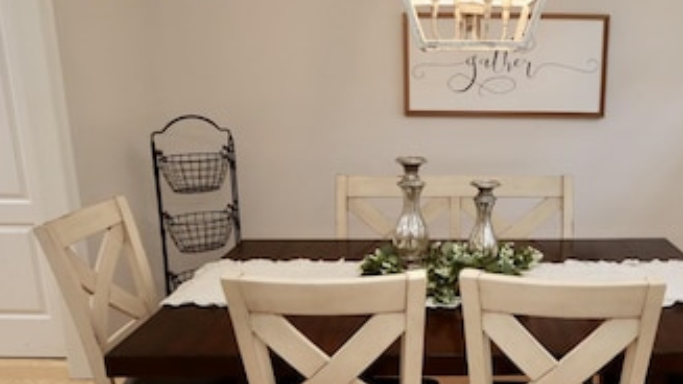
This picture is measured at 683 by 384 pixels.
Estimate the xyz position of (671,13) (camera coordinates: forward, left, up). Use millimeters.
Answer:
(2930, -1727, 945)

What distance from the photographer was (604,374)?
5.95 feet

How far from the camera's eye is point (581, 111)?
3.08m

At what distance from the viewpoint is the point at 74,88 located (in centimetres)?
297

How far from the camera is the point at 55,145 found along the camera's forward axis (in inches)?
115

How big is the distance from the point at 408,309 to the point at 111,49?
2.42 m

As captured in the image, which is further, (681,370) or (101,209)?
(101,209)

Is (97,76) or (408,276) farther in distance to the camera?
(97,76)

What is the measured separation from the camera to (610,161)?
3.13 metres

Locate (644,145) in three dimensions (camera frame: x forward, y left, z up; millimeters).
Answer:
(3079, -1664, 264)

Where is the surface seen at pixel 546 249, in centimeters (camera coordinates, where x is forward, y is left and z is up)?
(229, -82, -23)

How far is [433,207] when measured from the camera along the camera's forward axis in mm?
2629

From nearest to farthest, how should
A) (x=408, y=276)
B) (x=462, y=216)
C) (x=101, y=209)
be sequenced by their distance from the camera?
(x=408, y=276)
(x=101, y=209)
(x=462, y=216)

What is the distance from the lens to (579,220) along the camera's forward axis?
3219 millimetres

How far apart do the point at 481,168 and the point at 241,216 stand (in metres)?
1.40

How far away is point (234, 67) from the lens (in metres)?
3.49

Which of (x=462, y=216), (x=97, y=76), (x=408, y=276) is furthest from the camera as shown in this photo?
(x=97, y=76)

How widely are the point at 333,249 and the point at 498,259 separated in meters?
0.78

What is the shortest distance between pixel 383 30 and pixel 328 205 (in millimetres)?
1015

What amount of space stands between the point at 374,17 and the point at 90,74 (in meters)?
1.37

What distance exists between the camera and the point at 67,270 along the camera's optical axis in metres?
1.92

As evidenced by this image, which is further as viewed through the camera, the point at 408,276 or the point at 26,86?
the point at 26,86

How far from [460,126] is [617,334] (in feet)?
6.97
